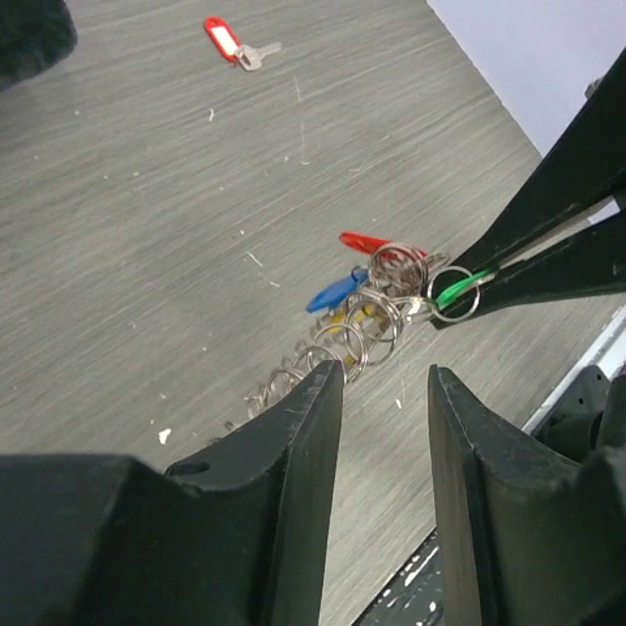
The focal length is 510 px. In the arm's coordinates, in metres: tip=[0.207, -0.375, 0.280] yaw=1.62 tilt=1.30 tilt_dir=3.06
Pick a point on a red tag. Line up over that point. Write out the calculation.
Red tag: pixel (226, 39)
Spot straight below the gripper: (230, 461)
Gap right in the picture: about -0.055 m
Gap up in the picture: about 0.373 m
Picture right, in the arm's axes = (cos(yaw), sin(yaw)) = (cos(1.62), sin(1.62)) = (-0.049, 0.999)
Picture up, in the arm's axes = (-sin(yaw), cos(yaw)) = (-0.999, -0.049)
Move = gap right * picture right + gap up * picture up = -0.055 * (-0.049, 0.999) + 0.373 * (-0.999, -0.049) = (-0.370, -0.073) m
New position = tip + move = (0.207, -0.375) + (-0.370, -0.073) = (-0.163, -0.448) m
Length of the move = sqrt((-0.370)^2 + (-0.073)^2) = 0.377 m
Lined up already (within 0.02 m)? 0.377 >= 0.02, so no
